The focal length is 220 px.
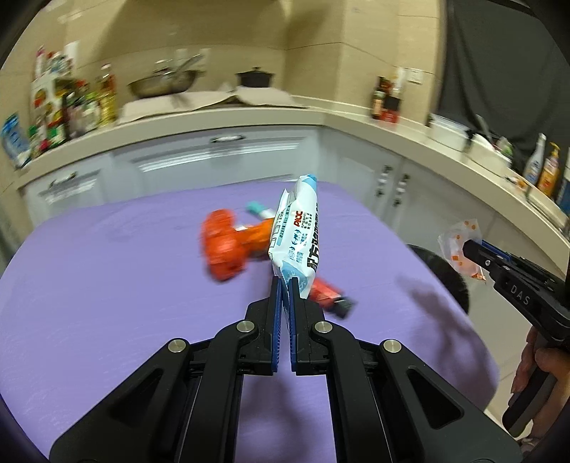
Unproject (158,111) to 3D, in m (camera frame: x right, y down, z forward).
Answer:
(-0.439, -0.407, 0.580)

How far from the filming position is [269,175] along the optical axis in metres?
0.866

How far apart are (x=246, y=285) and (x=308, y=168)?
0.808 m

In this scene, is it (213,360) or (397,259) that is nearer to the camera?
(213,360)

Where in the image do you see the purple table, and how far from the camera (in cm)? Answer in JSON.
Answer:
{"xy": [107, 285], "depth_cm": 20.1}

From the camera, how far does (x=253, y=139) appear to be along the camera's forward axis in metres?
0.741

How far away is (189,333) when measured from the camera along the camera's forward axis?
17.9 cm

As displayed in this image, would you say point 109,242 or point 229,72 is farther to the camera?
point 229,72

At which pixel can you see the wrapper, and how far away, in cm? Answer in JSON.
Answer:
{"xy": [460, 246], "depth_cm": 17.9}

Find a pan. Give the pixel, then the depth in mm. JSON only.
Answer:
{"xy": [162, 84], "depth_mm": 588}

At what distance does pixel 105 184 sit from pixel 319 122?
83.9cm

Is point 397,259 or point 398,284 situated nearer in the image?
point 398,284

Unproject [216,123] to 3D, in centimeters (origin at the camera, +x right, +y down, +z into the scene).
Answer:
(-22.7, -34.8, 62.7)

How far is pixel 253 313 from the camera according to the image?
91mm

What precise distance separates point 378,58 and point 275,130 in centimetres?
78.0

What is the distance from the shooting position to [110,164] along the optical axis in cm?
50.0

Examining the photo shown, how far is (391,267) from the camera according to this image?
0.910 ft

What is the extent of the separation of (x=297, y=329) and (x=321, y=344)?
1.2cm

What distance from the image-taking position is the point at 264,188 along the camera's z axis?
17.10 inches

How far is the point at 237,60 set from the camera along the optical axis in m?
0.958

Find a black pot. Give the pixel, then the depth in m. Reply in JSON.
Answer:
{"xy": [255, 77], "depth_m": 0.823}
